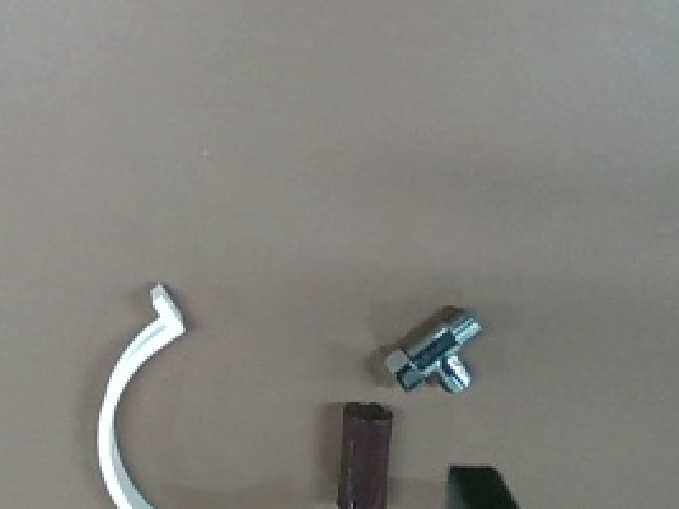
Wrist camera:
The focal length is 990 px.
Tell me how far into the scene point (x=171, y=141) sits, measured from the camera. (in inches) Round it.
22
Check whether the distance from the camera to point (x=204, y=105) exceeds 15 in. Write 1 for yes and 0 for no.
1
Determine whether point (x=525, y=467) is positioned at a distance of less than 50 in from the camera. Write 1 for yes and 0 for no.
1
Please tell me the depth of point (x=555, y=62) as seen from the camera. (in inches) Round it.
23
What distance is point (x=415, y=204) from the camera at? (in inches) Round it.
23
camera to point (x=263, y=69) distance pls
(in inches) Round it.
22
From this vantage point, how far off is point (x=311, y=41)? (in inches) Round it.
22
